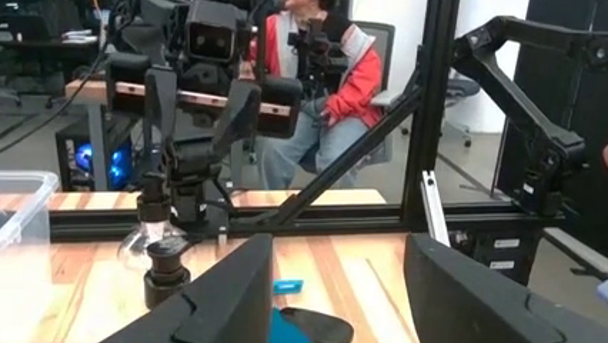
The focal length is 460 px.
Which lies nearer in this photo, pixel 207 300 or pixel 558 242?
pixel 207 300

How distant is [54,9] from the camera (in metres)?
4.09

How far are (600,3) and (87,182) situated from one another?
2.76 metres

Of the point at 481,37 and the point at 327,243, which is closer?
the point at 327,243

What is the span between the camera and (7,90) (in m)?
4.26

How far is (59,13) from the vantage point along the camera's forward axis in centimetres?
410.6

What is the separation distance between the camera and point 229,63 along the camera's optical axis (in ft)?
1.52

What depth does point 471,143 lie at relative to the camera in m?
3.93

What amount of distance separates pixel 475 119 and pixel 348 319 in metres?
3.75

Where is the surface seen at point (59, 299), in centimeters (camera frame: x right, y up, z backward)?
(-29.6, -15.4, -55.1)

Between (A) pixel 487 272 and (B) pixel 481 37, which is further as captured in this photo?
(B) pixel 481 37

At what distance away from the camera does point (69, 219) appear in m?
0.71

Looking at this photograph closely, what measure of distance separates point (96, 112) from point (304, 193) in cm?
147.5

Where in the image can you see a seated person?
(357, 90)

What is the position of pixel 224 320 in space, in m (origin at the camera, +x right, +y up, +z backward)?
(-0.011, -0.021, -0.065)

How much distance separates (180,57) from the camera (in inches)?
18.15

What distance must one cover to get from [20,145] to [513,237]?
3658 millimetres

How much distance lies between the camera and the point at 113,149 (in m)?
2.13
